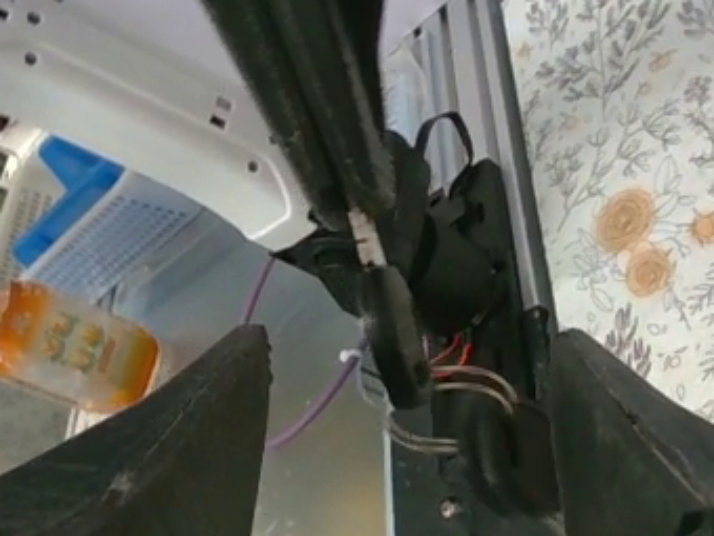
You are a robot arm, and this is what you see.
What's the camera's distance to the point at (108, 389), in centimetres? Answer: 82.6
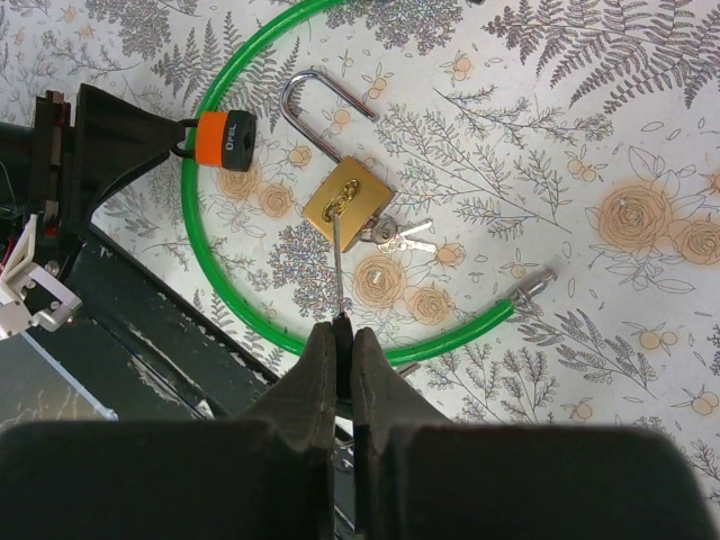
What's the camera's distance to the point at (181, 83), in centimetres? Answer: 41.8
